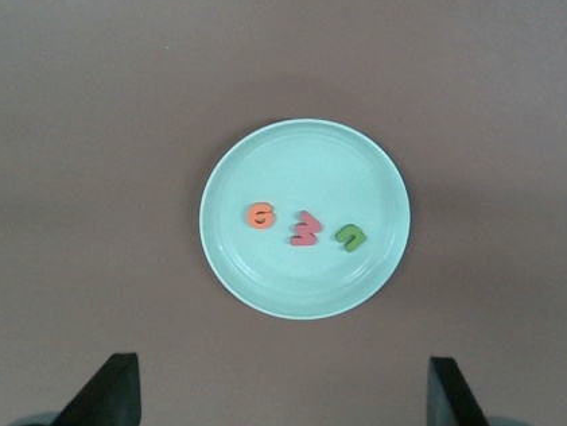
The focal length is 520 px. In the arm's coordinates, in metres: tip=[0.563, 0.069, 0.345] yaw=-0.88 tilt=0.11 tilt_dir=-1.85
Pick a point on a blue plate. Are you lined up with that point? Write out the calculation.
Blue plate: pixel (314, 166)
Going straight down, the gripper lands at: (284, 169)
Offset right in the image ≈ 0.029 m
Offset up in the image ≈ 0.002 m
Image right, in the arm's axes = (cos(yaw), sin(yaw)) = (cos(-0.88), sin(-0.88)) = (0.637, -0.771)
Image up, in the arm's axes = (-sin(yaw), cos(yaw)) = (0.771, 0.637)
Move = offset right · image right + offset up · image up = 0.029 · (0.637, -0.771) + 0.002 · (0.771, 0.637) = (0.020, -0.021) m
Target = tip + move = (0.563, 0.069) + (0.020, -0.021) = (0.583, 0.048) m
Distance to move = √(0.020² + (-0.021)²) = 0.029 m
Lined up (within 0.02 m)? 0.029 ≥ 0.02, so no
